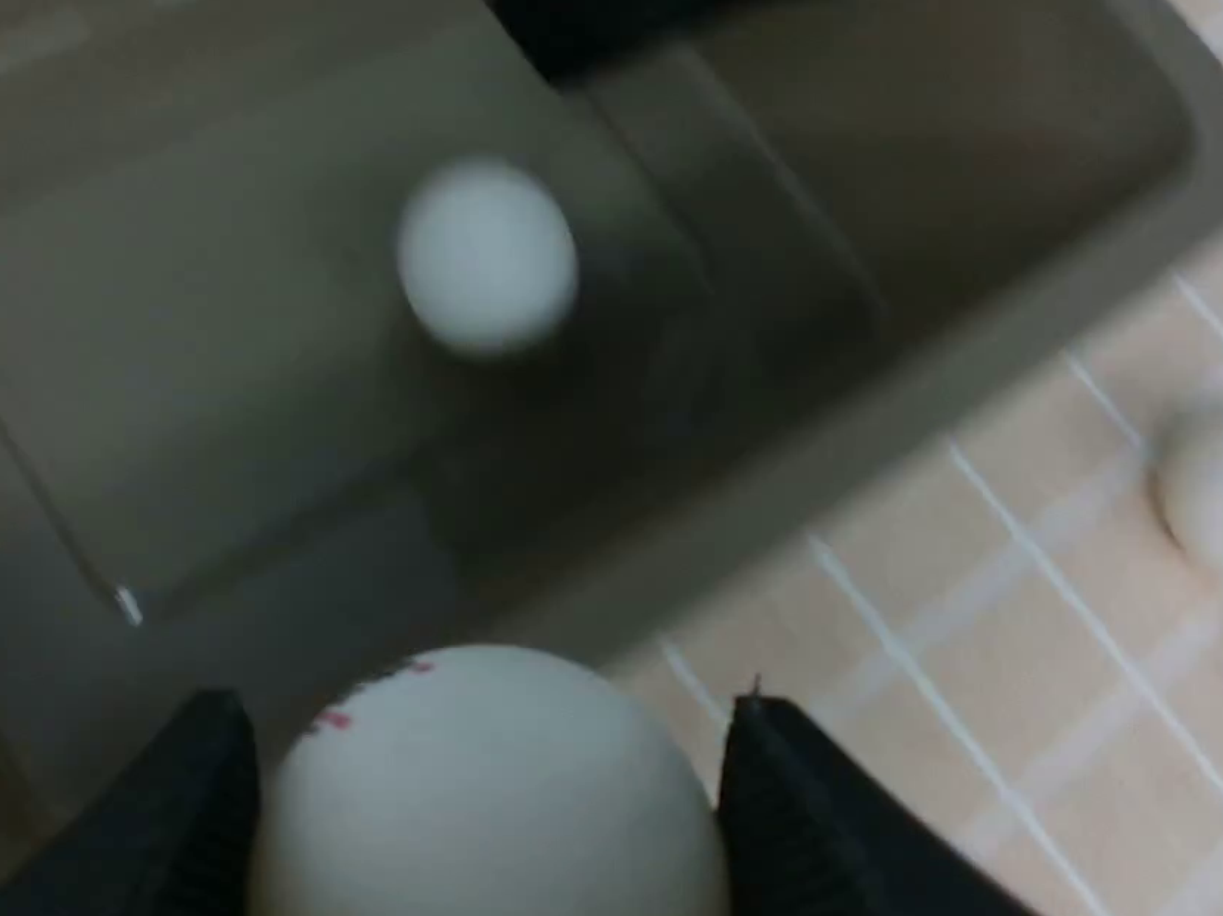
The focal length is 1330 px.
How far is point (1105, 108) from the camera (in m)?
0.29
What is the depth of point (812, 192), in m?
0.36
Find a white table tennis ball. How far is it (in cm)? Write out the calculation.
Location: (491, 843)
Edge pixels: (263, 812), (710, 812)
Size in pixels = 710 - 263 = 447 px
True size ≈ 3.6 cm
Depth = focal length * true size / size in pixels = 1330 * 3.6 / 447 = 10.7 cm
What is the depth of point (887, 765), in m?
0.31
